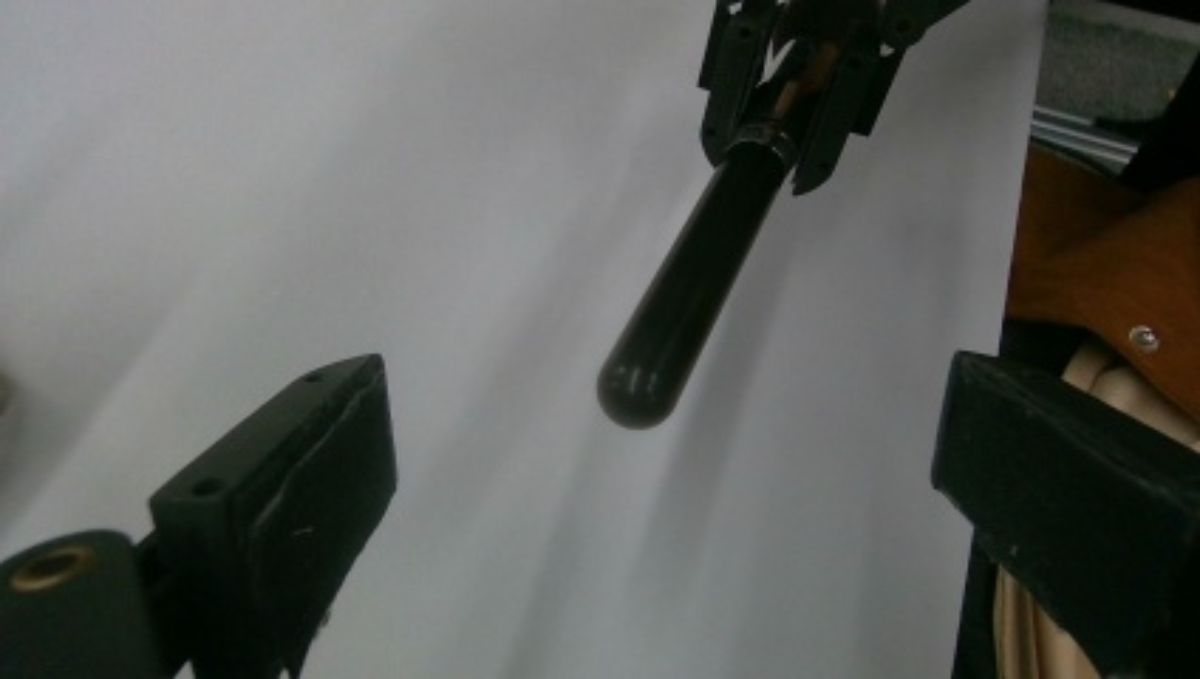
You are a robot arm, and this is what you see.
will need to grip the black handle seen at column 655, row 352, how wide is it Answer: 15 millimeters
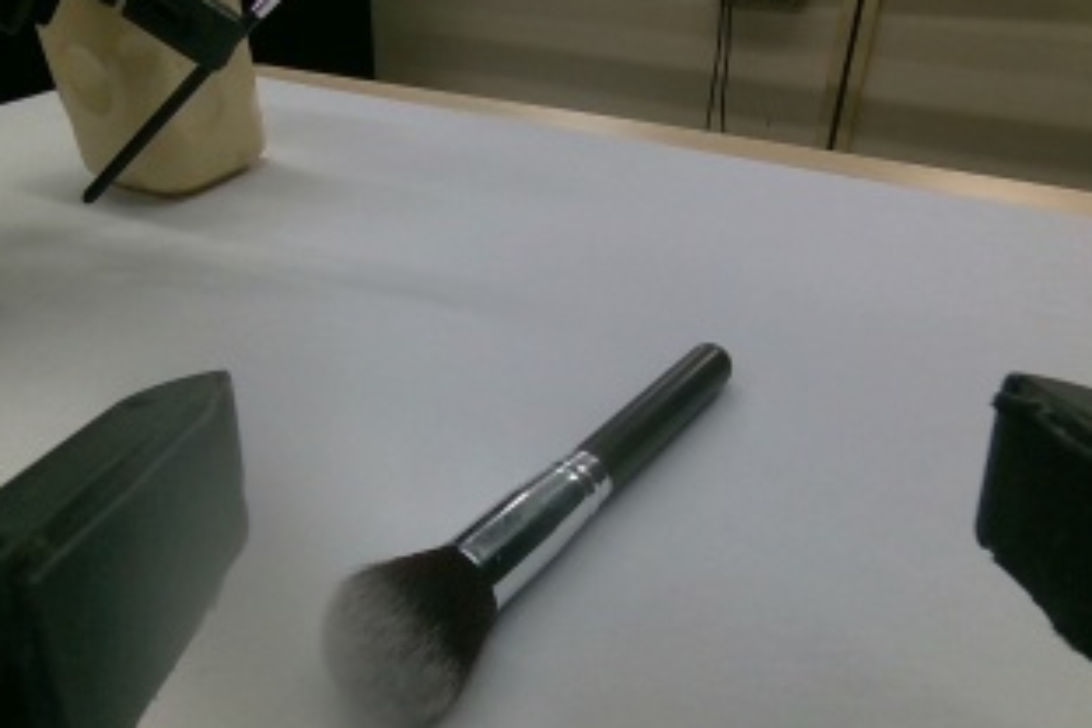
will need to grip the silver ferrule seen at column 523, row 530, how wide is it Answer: 19 millimeters
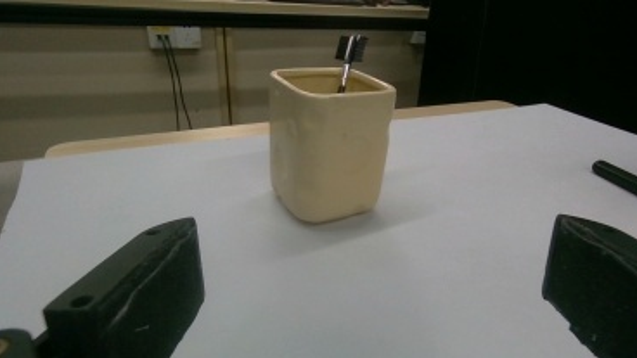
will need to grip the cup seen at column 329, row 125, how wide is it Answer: 95 millimeters
